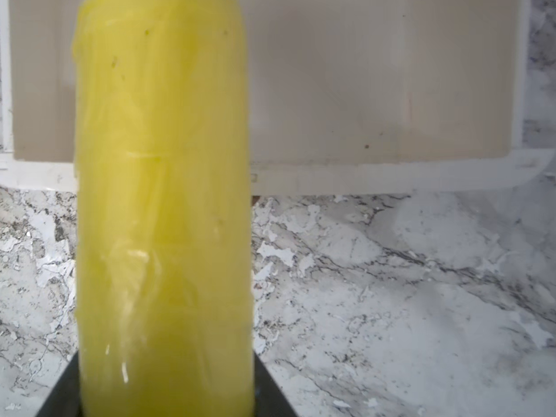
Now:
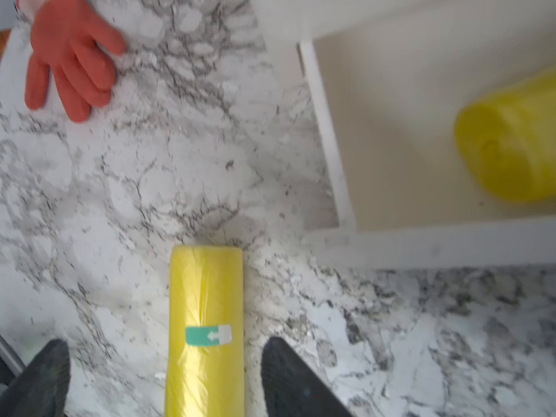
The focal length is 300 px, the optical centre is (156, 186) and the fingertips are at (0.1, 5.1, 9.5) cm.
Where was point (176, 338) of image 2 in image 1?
out of view
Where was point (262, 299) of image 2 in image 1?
out of view
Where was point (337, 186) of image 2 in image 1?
[5, 117]
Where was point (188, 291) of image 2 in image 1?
out of view
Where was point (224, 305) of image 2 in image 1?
out of view
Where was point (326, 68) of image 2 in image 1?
[18, 0]
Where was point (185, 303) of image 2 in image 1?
out of view
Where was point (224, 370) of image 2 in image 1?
out of view
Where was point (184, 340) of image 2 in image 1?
out of view
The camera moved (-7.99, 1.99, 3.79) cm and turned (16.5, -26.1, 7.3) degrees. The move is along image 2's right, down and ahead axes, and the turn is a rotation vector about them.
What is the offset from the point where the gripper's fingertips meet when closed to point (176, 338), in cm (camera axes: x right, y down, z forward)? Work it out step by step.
In image 1: out of view, so can't triangulate
Depth ≈ 18.6 cm
Right of the camera ≈ 1.2 cm
Down from the camera ≈ 8.8 cm
Offset = (right, down, depth) - fingertips = (1.2, 8.8, 18.6) - (0.1, 5.1, 9.5) = (1.1, 3.7, 9.1) cm
Would the fingertips close on that exact spot? no
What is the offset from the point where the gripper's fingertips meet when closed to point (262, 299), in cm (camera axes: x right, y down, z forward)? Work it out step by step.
In image 1: out of view, so can't triangulate
Depth ≈ 20.8 cm
Right of the camera ≈ 7.3 cm
Down from the camera ≈ 7.3 cm
Offset = (right, down, depth) - fingertips = (7.3, 7.3, 20.8) - (0.1, 5.1, 9.5) = (7.2, 2.2, 11.3) cm
Would the fingertips close on that exact spot? no
